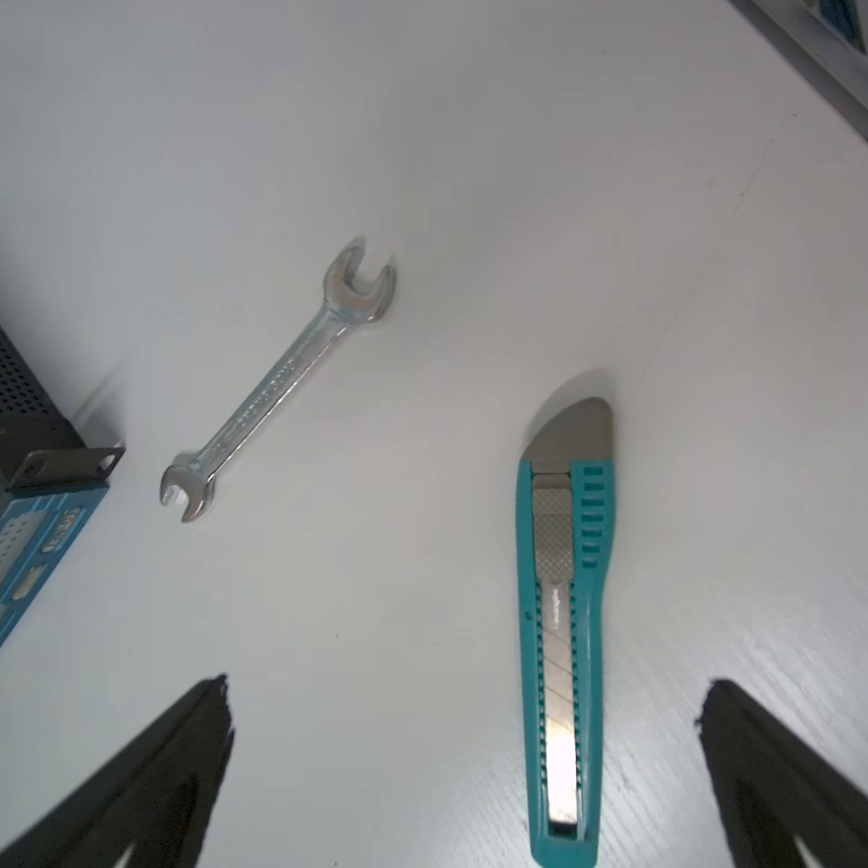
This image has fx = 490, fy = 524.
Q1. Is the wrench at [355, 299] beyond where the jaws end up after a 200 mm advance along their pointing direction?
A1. No.

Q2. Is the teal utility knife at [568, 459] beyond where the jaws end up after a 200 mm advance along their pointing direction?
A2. No.

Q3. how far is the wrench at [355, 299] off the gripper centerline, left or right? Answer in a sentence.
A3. The lateral move that lines the hand up with the wrench at [355, 299] is 4.7 cm to the left.

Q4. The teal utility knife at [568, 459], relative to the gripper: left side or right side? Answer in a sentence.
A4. The teal utility knife at [568, 459] lies to the gripper's right.

